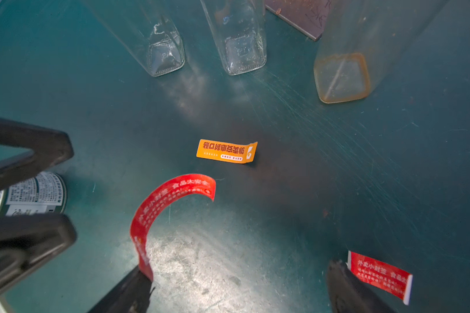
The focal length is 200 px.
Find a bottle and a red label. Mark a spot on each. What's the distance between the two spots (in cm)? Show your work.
Bottle: at (235, 17), depth ≈ 18.4 cm
Red label: at (372, 271), depth ≈ 17.5 cm
Offset across the image ≈ 25.1 cm
Depth offset = 18.4 - 17.5 = 0.9 cm
Total distance = sqrt(offset across the image^2 + depth offset^2) = sqrt(25.1^2 + 0.9^2) = 25.1 cm
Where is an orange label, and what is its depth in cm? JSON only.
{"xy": [212, 150], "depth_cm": 23.4}
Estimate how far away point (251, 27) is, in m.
0.194
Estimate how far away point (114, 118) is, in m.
0.271
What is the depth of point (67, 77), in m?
0.306
